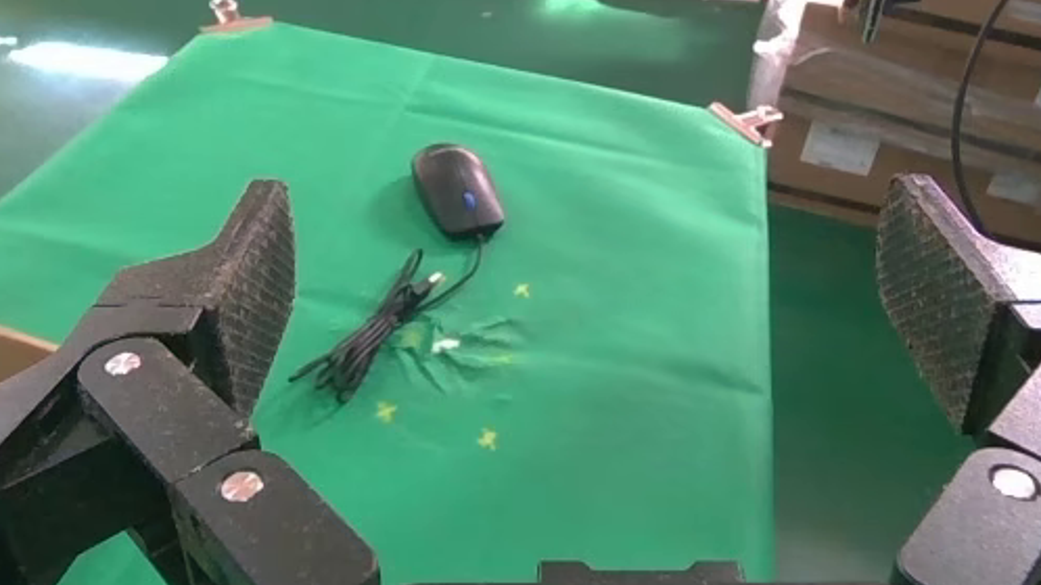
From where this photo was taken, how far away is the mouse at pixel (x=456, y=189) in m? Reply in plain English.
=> About 0.70 m from the camera.
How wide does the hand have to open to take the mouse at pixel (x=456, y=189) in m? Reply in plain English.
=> Something like 0.06 m.
